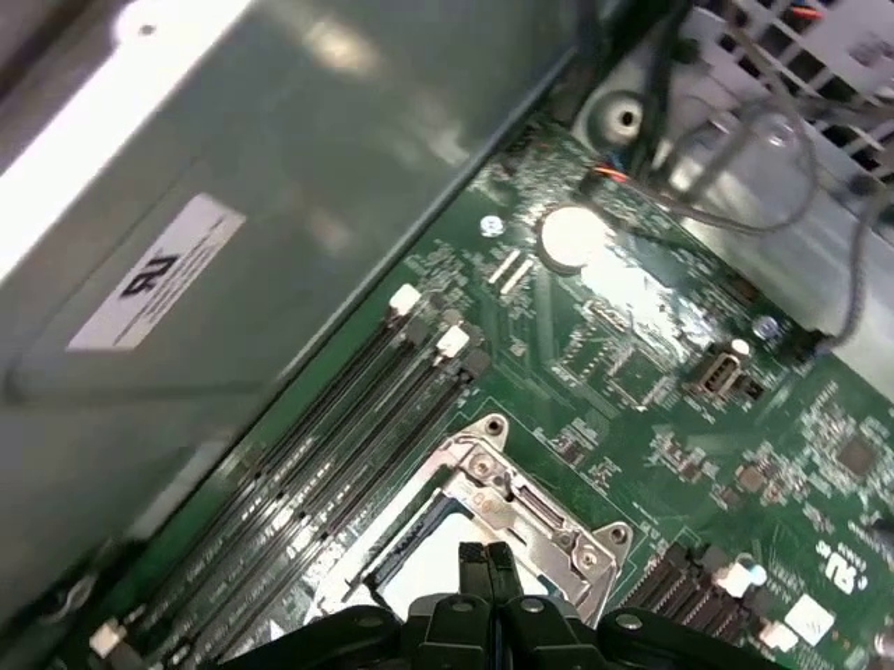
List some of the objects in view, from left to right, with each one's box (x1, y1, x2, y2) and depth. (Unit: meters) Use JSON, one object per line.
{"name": "gray metal panel", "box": [0, 0, 573, 621], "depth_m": 0.100}
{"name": "green motherboard", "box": [89, 121, 894, 670], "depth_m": 0.190}
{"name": "black memory slot", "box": [133, 320, 405, 630], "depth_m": 0.187}
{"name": "black memory slot", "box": [622, 543, 689, 611], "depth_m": 0.181}
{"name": "black memory slot", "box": [657, 578, 703, 623], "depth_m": 0.180}
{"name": "black memory slot", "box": [683, 589, 729, 631], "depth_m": 0.177}
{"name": "black memory slot", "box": [714, 604, 749, 643], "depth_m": 0.176}
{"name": "black connector", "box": [784, 329, 830, 364], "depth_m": 0.188}
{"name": "gray cable", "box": [819, 187, 893, 353], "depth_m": 0.203}

